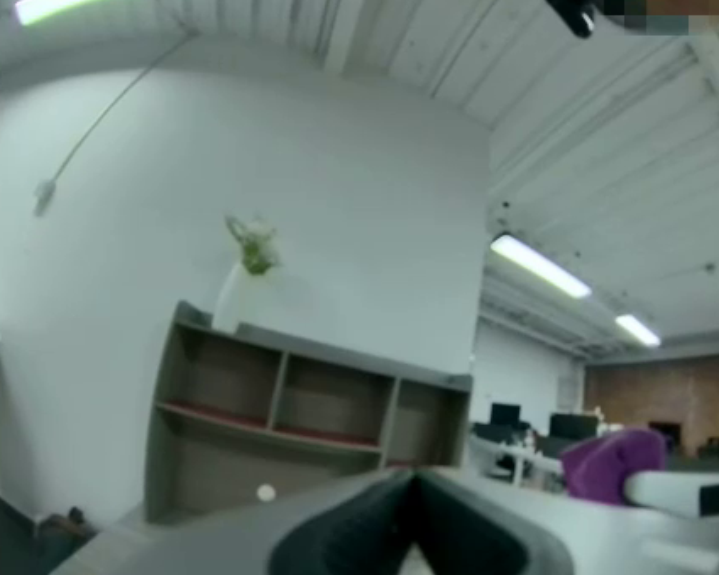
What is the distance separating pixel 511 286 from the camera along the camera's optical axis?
297.2 cm

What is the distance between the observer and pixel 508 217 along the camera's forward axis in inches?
82.00

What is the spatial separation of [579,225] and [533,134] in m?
1.05

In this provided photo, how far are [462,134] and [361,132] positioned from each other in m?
0.63

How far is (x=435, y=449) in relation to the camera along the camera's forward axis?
733 mm

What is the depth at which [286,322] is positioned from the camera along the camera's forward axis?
797 millimetres

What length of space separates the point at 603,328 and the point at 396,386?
482.0 centimetres

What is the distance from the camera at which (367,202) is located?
1.01m

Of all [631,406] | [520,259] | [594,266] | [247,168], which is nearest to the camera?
[247,168]

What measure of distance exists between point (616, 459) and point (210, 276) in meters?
0.97

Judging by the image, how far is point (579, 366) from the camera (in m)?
4.50

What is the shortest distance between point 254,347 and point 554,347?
607.1 cm

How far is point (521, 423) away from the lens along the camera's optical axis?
274.9 cm

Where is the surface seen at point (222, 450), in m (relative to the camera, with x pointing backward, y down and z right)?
(-0.629, 0.453, -0.427)

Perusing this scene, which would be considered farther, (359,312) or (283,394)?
(359,312)

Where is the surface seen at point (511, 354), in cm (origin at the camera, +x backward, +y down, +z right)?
(-423.7, 122.2, 293.8)

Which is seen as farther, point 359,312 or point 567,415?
point 567,415

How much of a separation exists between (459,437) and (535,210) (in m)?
2.08

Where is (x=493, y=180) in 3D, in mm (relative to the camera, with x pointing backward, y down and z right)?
(-1821, -892, 1004)

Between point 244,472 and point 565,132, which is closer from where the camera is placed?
point 244,472

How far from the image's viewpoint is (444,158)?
121.9cm

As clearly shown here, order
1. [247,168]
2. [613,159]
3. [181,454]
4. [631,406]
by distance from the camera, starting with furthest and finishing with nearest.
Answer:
[631,406] > [613,159] > [247,168] > [181,454]

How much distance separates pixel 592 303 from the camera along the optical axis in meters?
2.53
